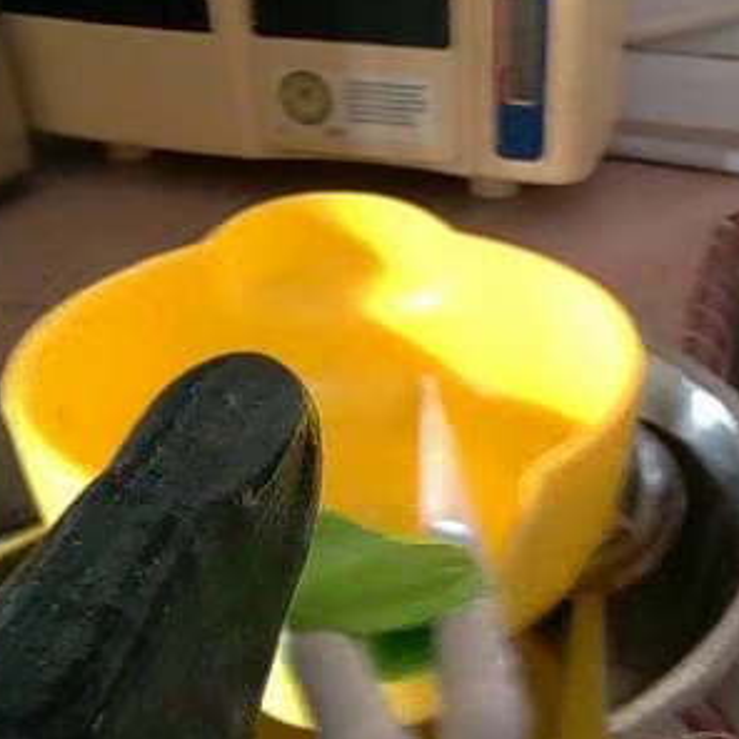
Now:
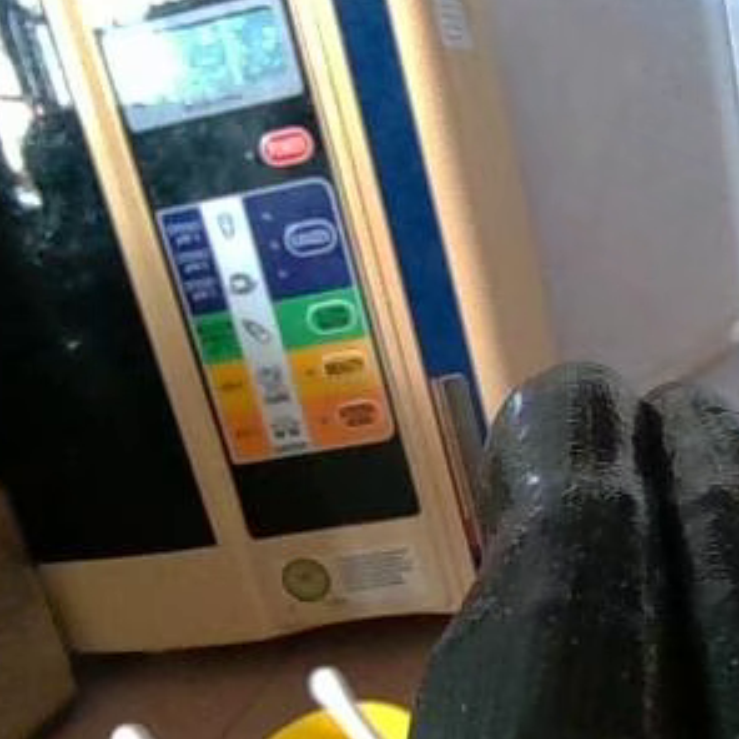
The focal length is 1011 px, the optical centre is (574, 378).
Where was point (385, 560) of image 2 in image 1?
[398, 94]
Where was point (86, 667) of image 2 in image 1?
[44, 149]
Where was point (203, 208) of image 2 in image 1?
out of view
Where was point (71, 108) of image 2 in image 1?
out of view
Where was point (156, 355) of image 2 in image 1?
out of view
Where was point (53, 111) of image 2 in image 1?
out of view
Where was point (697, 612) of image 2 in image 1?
on the gripper
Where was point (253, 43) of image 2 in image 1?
out of view
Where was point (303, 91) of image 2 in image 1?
out of view
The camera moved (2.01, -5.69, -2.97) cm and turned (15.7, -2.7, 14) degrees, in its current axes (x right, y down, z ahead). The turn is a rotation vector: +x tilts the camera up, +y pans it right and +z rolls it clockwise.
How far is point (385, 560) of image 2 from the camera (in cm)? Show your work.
In image 1: (398, 94)
Lens distortion: small
With the camera's turn undone = (398, 94) rotated by (-15.7, 2.7, -14) degrees = (424, 419)
Parallax in y = 419 - 560 = -141 px
Pixels from centre = 419 - 378 = 41 px
Depth = (focal length * move down - pixels from centre * move ahead) / parallax = (1011 * (-5.69) - 41 * (-2.97)) / (-141) = (-5752.59 - (-121.77)) / (-141) = -5630.82 / (-141) = 39.9 cm
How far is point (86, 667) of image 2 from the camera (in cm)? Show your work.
In image 1: (44, 149)
Lens distortion: small
With the camera's turn undone = (44, 149) rotated by (-15.7, 2.7, -14) degrees = (101, 554)
Parallax in y = 554 - 667 = -113 px
Pixels from centre = 554 - 378 = 176 px
Depth = (focal length * move down - pixels from centre * move ahead) / parallax = (1011 * (-5.69) - 176 * (-2.97)) / (-113) = (-5752.59 - (-522.72)) / (-113) = -5229.87 / (-113) = 46.3 cm
